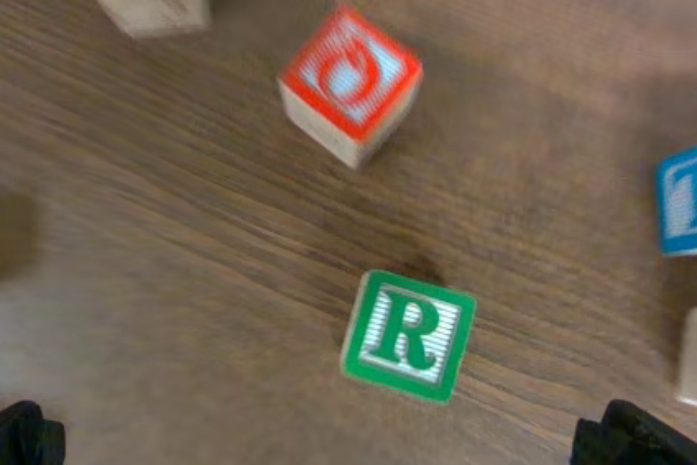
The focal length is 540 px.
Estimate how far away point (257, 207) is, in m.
0.185
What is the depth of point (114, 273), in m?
0.186
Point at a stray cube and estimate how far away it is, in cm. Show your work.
Position in the image: (405, 345)
Edge pixels: (350, 320), (464, 351)
Span in the image = √((464 - 350)² + (351 - 320)²) = 118 px
Real span ≈ 3.2 cm
Distance = focal length × real span / span in the image = 540 × 3.2 / 118 = 14.6 cm
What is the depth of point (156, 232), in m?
0.186
